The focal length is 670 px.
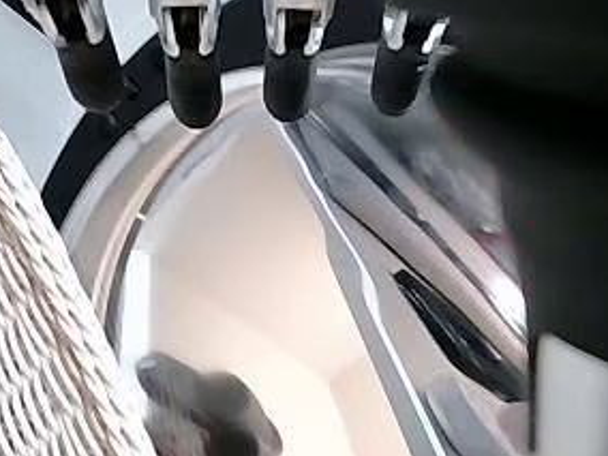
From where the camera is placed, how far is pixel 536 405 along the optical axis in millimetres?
79

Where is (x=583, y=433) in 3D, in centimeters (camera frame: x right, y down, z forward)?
(2.9, 2.2, 7.3)

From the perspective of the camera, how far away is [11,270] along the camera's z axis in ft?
0.922

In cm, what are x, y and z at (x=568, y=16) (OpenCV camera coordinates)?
(1.9, -1.5, 5.5)

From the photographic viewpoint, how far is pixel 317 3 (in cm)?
14.6

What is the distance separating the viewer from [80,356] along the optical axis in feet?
0.875

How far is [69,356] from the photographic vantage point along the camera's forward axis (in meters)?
0.268

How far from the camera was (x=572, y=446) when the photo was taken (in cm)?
7.4

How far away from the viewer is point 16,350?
27.5 centimetres

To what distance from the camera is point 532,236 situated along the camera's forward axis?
2.60 inches

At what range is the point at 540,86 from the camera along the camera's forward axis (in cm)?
5.9

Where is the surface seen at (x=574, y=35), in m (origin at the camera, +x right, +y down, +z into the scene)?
(0.020, -0.014, 0.055)
